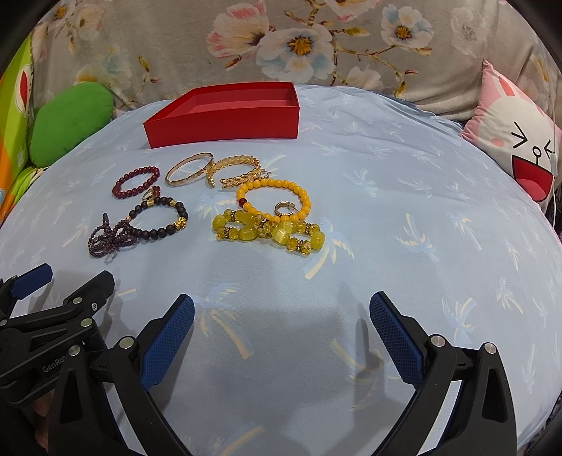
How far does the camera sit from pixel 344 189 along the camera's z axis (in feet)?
0.68

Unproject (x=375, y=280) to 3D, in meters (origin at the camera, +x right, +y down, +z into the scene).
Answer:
(0.064, 0.031, 0.139)

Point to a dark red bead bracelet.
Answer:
(136, 181)

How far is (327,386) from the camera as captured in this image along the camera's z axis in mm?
94

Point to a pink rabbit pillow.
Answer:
[516,140]

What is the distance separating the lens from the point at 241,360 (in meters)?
0.10

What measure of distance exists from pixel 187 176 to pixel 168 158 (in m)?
0.07

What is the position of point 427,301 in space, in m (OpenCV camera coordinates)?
(0.103, 0.047, 0.125)

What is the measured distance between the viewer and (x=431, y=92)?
0.45 metres

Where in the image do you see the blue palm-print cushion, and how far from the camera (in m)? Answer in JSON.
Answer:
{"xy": [404, 210], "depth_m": 0.191}

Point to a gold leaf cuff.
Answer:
(239, 172)

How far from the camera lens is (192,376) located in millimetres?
94

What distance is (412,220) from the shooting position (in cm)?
18.2

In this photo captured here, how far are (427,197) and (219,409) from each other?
10.77 inches

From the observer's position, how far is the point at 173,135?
0.27 m

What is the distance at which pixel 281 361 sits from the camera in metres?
0.10

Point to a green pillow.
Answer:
[69,126]

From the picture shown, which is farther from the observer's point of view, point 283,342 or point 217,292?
point 217,292

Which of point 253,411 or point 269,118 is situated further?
point 269,118

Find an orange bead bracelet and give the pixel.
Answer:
(274,200)

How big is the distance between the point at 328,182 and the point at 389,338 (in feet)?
0.54

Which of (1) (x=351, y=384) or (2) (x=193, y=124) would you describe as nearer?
(1) (x=351, y=384)

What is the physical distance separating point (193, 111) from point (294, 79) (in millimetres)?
325
